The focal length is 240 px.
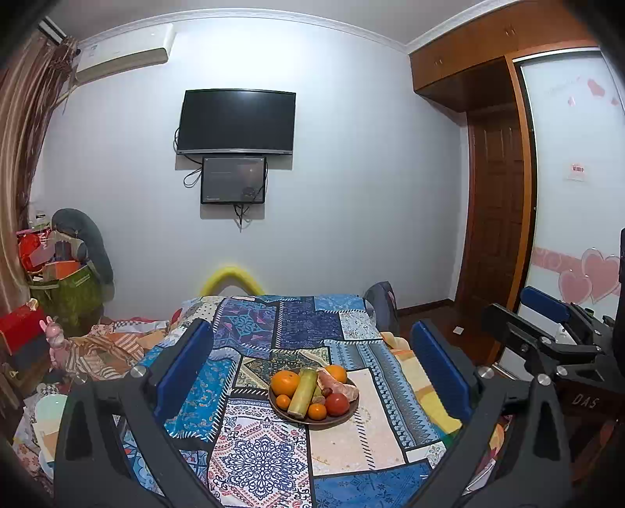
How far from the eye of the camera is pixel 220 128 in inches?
48.56

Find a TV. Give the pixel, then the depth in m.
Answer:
(236,121), 1.254 m

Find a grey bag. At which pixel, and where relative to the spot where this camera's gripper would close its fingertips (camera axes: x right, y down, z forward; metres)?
(385,305), offset (0.515, 0.345, 1.513)

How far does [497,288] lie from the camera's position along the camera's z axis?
1.636m

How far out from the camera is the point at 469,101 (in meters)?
1.509

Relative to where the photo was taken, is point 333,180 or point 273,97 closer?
point 273,97

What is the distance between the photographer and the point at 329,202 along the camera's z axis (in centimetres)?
161.5

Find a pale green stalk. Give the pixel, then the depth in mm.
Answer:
(303, 393), 405 mm

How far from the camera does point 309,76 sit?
1378 mm

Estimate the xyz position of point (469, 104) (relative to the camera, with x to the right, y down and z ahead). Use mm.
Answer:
(1460, -1377, 1576)

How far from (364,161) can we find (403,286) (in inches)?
43.05

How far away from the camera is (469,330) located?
173.0 cm

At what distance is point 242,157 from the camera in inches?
51.87

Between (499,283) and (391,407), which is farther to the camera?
(499,283)

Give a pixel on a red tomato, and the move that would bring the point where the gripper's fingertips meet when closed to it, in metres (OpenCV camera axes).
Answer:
[337, 403], offset (0.046, 0.255, 0.263)

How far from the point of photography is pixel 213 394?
41.8 centimetres

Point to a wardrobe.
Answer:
[566, 215]

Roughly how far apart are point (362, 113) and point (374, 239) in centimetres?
96.7

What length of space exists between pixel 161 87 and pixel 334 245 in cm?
169.7

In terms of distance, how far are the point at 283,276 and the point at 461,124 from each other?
7.441ft

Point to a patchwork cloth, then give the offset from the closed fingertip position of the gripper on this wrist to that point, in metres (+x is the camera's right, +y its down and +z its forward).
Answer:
(258, 449), offset (-0.096, 0.311, 0.177)

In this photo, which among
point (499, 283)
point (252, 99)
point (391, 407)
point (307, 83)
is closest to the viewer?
point (391, 407)

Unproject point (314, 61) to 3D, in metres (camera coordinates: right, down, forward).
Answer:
(0.008, -1.396, 1.355)
